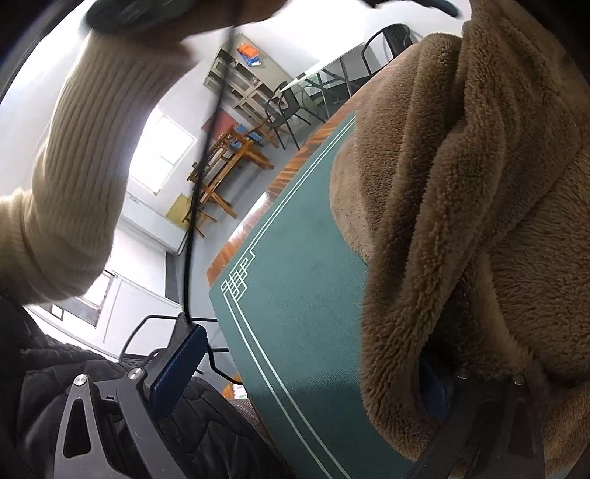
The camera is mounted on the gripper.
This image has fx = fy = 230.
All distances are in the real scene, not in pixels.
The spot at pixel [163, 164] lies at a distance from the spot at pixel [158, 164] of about 0.1 meters.
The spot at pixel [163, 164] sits 3.6 meters from the camera.
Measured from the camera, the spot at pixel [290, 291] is 0.3 meters away.
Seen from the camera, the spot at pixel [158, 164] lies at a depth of 3.5 meters.
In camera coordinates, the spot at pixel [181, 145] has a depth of 3.5 meters.
